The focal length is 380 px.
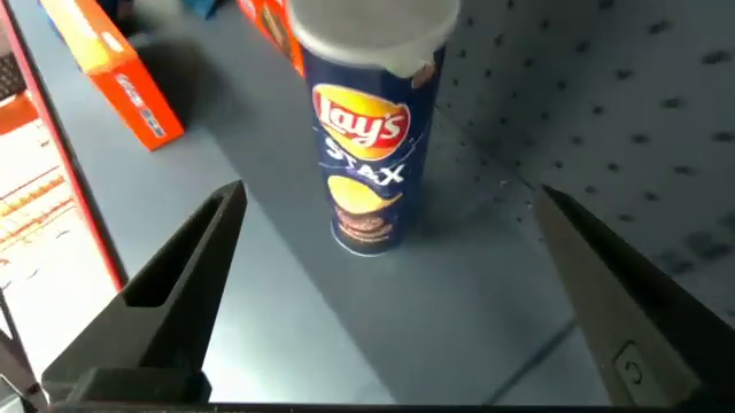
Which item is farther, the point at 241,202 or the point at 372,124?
the point at 372,124

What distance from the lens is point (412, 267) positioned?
1.062 ft

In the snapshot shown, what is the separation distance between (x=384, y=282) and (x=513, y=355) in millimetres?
113

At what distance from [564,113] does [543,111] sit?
0.014 metres

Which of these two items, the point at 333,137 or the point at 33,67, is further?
the point at 33,67

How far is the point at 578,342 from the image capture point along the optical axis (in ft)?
0.951

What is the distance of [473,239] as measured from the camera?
335mm

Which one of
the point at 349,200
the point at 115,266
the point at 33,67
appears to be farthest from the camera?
the point at 33,67

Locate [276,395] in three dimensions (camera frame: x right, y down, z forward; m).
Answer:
(-0.067, 0.138, 0.276)

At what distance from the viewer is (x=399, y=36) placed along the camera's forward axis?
0.505ft

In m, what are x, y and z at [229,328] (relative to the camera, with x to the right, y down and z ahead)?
(-0.110, 0.097, 0.300)

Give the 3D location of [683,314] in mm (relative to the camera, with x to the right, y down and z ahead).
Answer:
(62, 21, 74)

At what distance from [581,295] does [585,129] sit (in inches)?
6.83

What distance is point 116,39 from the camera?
1.055 feet

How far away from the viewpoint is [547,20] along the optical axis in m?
0.213

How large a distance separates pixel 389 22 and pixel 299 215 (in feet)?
0.740

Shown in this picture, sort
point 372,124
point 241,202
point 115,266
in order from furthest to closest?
point 115,266, point 372,124, point 241,202

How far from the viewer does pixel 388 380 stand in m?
0.280

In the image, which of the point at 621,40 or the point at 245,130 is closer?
the point at 621,40

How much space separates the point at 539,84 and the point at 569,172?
6.6cm

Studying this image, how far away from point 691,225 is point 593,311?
17.9 centimetres

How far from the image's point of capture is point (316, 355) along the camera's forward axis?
0.951 feet

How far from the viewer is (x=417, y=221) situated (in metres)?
0.346
